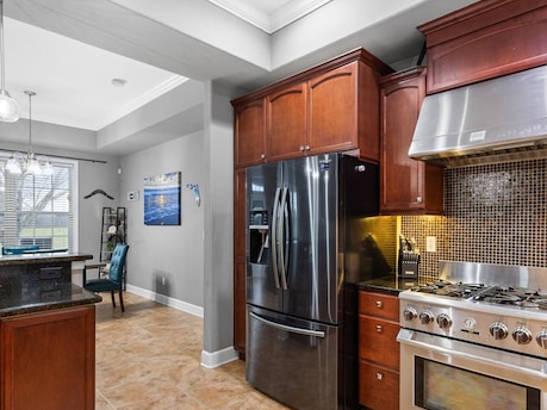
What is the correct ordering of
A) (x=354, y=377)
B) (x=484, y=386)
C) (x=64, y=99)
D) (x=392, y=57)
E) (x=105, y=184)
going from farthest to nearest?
(x=105, y=184) > (x=64, y=99) > (x=392, y=57) > (x=354, y=377) > (x=484, y=386)

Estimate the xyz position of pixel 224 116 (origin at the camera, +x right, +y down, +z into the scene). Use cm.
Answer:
(-47, -86, 353)

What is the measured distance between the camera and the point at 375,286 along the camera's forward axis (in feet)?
7.63

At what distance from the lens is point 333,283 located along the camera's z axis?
230 cm

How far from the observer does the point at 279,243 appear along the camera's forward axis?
2.59m

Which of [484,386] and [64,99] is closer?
[484,386]

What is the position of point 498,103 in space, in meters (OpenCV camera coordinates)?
(1.29, -0.58, 1.97)

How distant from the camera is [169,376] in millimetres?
3136

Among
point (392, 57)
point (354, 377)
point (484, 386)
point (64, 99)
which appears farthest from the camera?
point (64, 99)

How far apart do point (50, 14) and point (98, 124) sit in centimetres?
440

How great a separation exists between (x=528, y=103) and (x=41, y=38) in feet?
13.3

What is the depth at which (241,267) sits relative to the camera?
3412mm

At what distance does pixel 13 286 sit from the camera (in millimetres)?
2184

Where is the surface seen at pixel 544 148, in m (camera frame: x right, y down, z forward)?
(1.56, -0.32, 1.95)

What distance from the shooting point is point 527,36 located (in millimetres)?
1953

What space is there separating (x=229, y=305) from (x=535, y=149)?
277cm

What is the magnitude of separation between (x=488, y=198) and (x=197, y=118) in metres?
3.51

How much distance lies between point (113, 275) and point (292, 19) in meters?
4.34

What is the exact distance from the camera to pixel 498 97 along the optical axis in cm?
199

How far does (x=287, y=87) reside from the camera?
9.87 ft

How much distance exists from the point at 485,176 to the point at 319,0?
1.78 m

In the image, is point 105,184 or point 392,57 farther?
point 105,184
